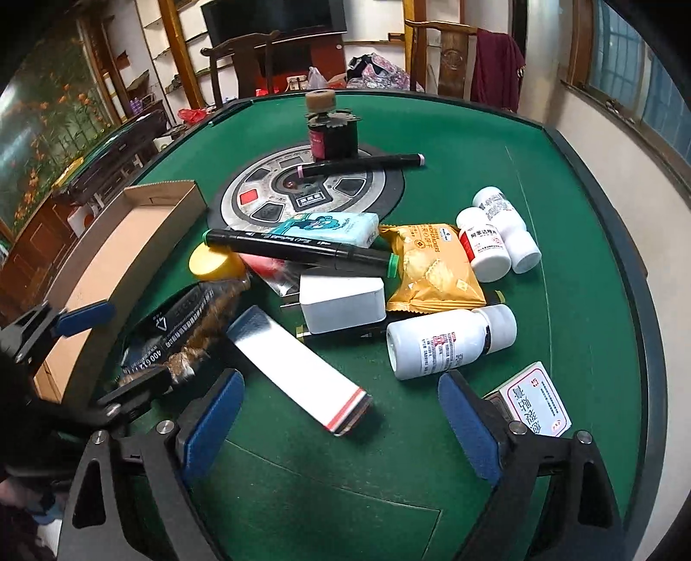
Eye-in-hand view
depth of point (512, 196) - 9.2in
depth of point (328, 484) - 4.8in
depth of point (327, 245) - 6.2in
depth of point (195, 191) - 9.6in
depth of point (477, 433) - 2.8in
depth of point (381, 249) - 8.0in
